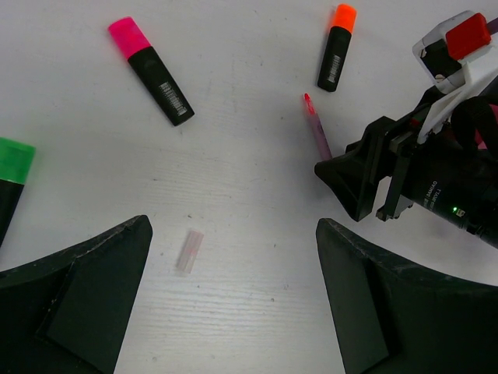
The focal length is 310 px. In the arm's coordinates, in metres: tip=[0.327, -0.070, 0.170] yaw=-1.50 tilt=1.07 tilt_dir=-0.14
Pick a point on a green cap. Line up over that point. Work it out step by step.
Green cap: pixel (14, 160)
Spot straight below the gripper: (181, 228)
Gap right in the picture ≈ -0.135 m
Gap up in the picture ≈ 0.051 m
Picture right, in the arm's axes = (cos(yaw), sin(yaw)) = (cos(-1.50), sin(-1.50)) = (0.071, -0.997)
Picture up, in the arm's axes = (-sin(yaw), cos(yaw)) = (0.997, 0.071)
Move = gap right × picture right + gap up × picture up = -0.135 × (0.071, -0.997) + 0.051 × (0.997, 0.071) = (0.041, 0.138) m
New position = tip + move = (0.327, -0.070) + (0.041, 0.138) = (0.368, 0.068) m
Length of the move = √(0.041² + 0.138²) = 0.144 m
Lined up before the move (within 0.02 m)? 0.144 ≥ 0.02, so no
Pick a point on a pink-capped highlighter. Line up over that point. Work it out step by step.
Pink-capped highlighter: pixel (152, 72)
Spot straight below the gripper: (181, 228)
Gap right in the picture ≈ -0.035 m
Gap up in the picture ≈ 0.141 m
Picture right, in the arm's axes = (cos(yaw), sin(yaw)) = (cos(-1.50), sin(-1.50)) = (0.071, -0.997)
Picture up, in the arm's axes = (-sin(yaw), cos(yaw)) = (0.997, 0.071)
Move = gap right × picture right + gap up × picture up = -0.035 × (0.071, -0.997) + 0.141 × (0.997, 0.071) = (0.138, 0.045) m
New position = tip + move = (0.327, -0.070) + (0.138, 0.045) = (0.465, -0.025) m
Length of the move = √(0.138² + 0.045²) = 0.145 m
Lined up before the move (within 0.02 m)? 0.145 ≥ 0.02, so no
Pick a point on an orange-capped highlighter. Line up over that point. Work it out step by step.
Orange-capped highlighter: pixel (336, 48)
Spot straight below the gripper: (181, 228)
Gap right in the picture ≈ 0.166 m
Gap up in the picture ≈ 0.208 m
Picture right, in the arm's axes = (cos(yaw), sin(yaw)) = (cos(-1.50), sin(-1.50)) = (0.071, -0.997)
Picture up, in the arm's axes = (-sin(yaw), cos(yaw)) = (0.997, 0.071)
Move = gap right × picture right + gap up × picture up = 0.166 × (0.071, -0.997) + 0.208 × (0.997, 0.071) = (0.219, -0.151) m
New position = tip + move = (0.327, -0.070) + (0.219, -0.151) = (0.546, -0.221) m
Length of the move = √(0.219² + (-0.151)²) = 0.266 m
Lined up before the move (within 0.02 m)? 0.266 ≥ 0.02, so no
